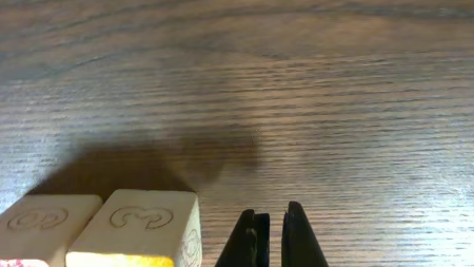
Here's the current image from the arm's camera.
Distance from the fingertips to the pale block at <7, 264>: 6.8cm.
